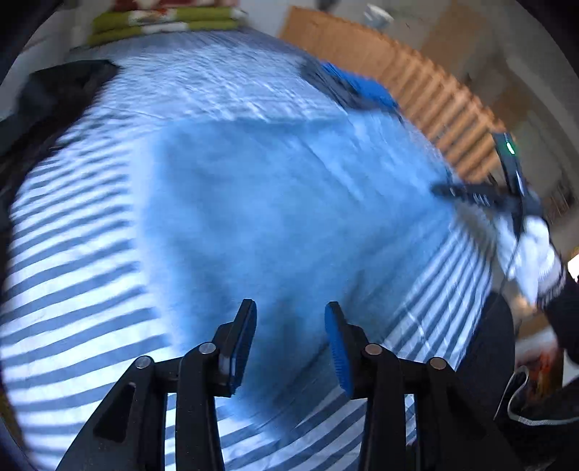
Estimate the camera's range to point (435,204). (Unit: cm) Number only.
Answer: 33.5
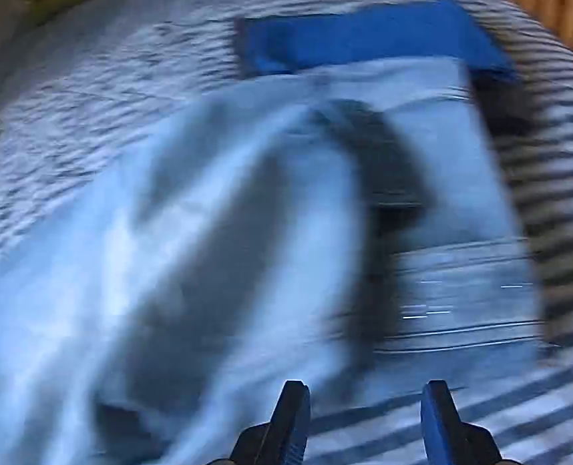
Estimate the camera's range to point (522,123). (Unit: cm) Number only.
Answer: 30.6
